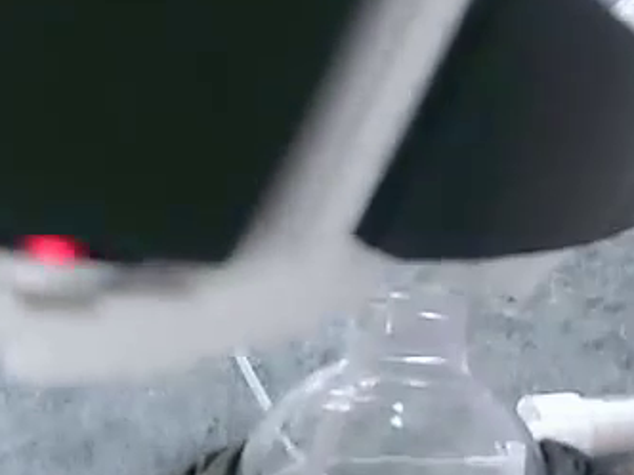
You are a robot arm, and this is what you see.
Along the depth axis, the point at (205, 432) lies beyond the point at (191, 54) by 204 mm.
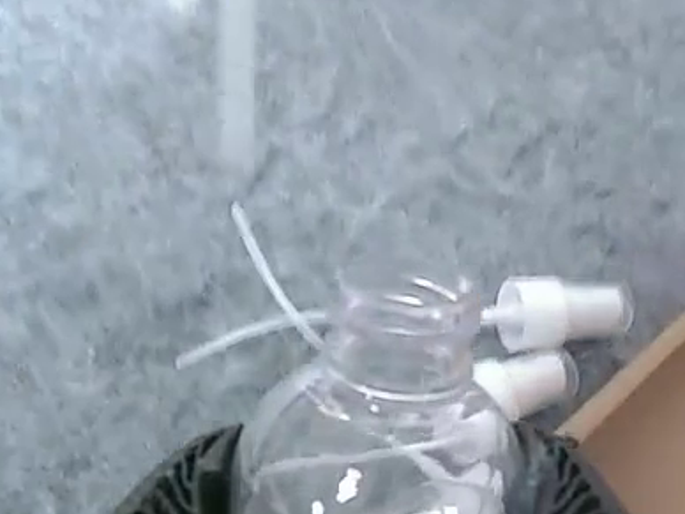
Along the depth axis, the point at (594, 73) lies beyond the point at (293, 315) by 65 mm.
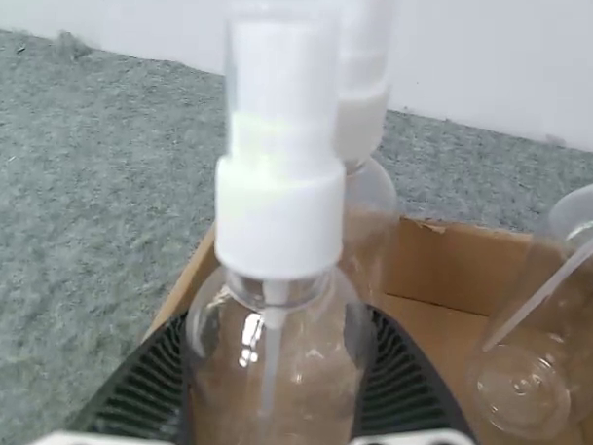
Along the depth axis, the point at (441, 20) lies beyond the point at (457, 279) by 88 mm.
